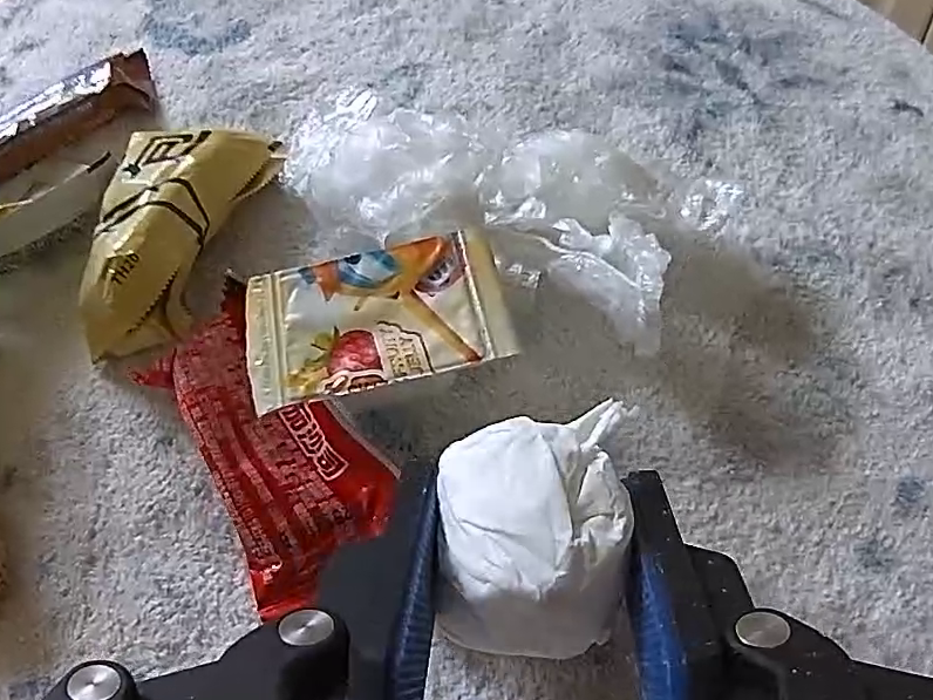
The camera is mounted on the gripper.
With the white paper wad as the goal, is the required motion of the red wrapper to the left or to the right in the image? Answer: right
If the fingers spread to 1.2 centimetres, is the white paper wad narrow enough for them? Answer: no
